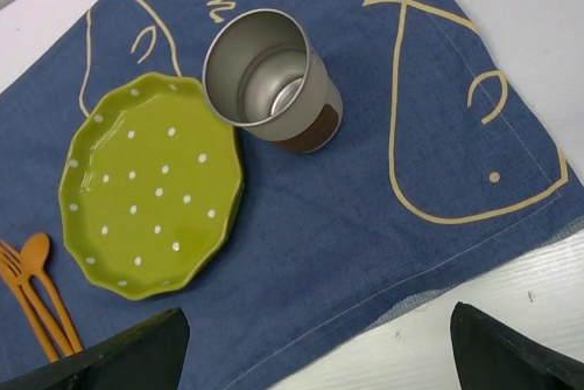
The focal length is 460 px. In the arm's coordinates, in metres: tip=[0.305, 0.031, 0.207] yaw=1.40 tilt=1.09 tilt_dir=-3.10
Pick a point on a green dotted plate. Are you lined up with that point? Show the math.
Green dotted plate: at (152, 182)
Going straight down, the gripper lands at: (426, 326)
Gap right in the image ~ -0.233 m
Gap up in the image ~ 0.129 m
Image right, in the arm's axes = (cos(yaw), sin(yaw)) = (cos(1.40), sin(1.40)) = (0.170, 0.985)
Image up, in the arm's axes = (-sin(yaw), cos(yaw)) = (-0.985, 0.170)
Move = gap right * image right + gap up * image up = -0.233 * (0.170, 0.985) + 0.129 * (-0.985, 0.170) = (-0.167, -0.208) m
Goal = tip + move = (0.305, 0.031) + (-0.167, -0.208) = (0.138, -0.177) m
Length of the move = sqrt((-0.167)**2 + (-0.208)**2) = 0.267 m
Lined up (within 0.02 m)? 0.267 >= 0.02, so no
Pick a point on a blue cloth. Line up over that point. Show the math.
Blue cloth: at (349, 229)
Going straight down, the gripper lands at: (426, 326)
Gap right in the image ~ -0.053 m
Gap up in the image ~ 0.071 m
Image right, in the arm's axes = (cos(yaw), sin(yaw)) = (cos(1.40), sin(1.40)) = (0.170, 0.985)
Image up, in the arm's axes = (-sin(yaw), cos(yaw)) = (-0.985, 0.170)
Move = gap right * image right + gap up * image up = -0.053 * (0.170, 0.985) + 0.071 * (-0.985, 0.170) = (-0.079, -0.040) m
Goal = tip + move = (0.305, 0.031) + (-0.079, -0.040) = (0.226, -0.009) m
Length of the move = sqrt((-0.079)**2 + (-0.040)**2) = 0.089 m
Lined up to begin with (within 0.02 m)? 0.089 >= 0.02, so no
